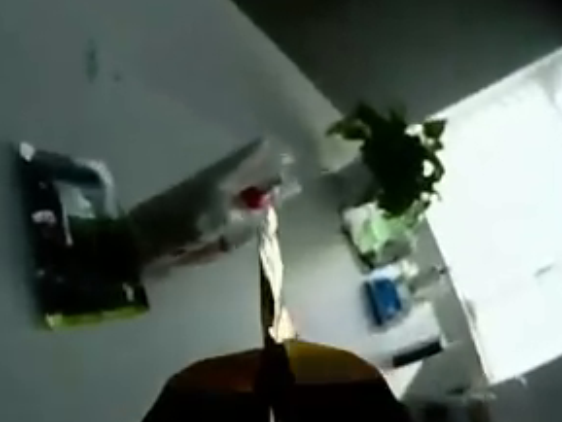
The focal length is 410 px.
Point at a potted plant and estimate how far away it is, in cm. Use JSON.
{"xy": [403, 150], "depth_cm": 115.6}
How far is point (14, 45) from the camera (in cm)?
34.7
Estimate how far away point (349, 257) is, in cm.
102.4
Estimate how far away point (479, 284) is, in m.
2.270
